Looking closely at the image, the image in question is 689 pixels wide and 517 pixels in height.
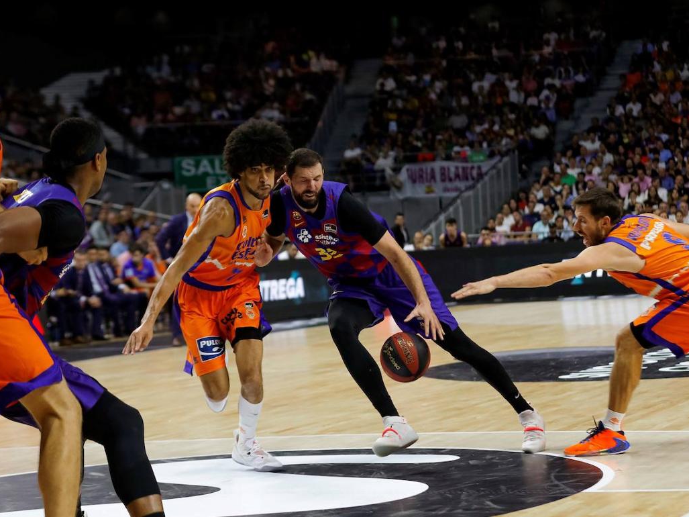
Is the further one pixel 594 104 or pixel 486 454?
pixel 594 104

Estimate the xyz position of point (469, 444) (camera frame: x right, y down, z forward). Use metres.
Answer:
(0.73, 1.08, 6.43)

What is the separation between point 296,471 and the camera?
5998mm

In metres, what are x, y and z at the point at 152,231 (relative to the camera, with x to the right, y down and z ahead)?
(-3.13, -0.44, 18.06)

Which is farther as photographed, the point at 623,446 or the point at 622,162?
the point at 622,162

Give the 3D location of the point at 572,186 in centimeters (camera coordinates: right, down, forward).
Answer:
(421, -133, 2038)

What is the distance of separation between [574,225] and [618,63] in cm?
2047

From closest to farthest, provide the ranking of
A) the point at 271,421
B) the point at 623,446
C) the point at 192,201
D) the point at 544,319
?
the point at 623,446 < the point at 271,421 < the point at 192,201 < the point at 544,319

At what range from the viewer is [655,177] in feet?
64.5

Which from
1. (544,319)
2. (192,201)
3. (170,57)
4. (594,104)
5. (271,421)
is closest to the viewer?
(271,421)

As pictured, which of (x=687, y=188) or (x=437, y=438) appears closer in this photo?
(x=437, y=438)

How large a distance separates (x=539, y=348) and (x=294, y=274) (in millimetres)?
6615

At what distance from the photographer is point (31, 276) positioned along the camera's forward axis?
169 inches

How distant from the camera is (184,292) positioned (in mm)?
6618

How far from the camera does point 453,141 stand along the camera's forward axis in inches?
936

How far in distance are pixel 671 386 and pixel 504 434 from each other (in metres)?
2.21

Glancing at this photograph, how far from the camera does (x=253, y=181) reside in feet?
19.7

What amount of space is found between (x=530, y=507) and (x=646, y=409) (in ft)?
9.49

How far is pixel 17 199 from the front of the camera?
4.16 m

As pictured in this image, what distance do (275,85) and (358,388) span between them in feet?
61.8

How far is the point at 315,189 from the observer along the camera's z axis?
6.12 meters

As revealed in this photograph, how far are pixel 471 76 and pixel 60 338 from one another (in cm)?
1373

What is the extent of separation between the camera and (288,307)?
17.4 m
